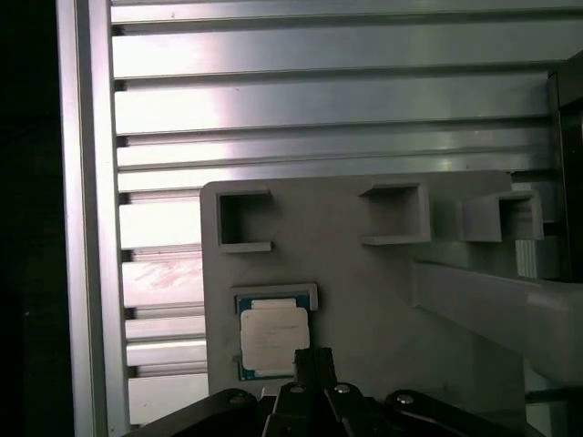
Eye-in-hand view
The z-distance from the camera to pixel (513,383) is 0.249 meters.
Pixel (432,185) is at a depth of 0.251 meters.
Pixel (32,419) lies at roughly 1.045 meters from the camera.
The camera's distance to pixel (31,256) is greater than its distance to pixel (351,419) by 0.969 meters.
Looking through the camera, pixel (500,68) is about 0.261 meters away.
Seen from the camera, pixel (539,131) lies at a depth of 0.261 meters.
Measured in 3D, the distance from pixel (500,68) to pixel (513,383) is 0.225 meters.
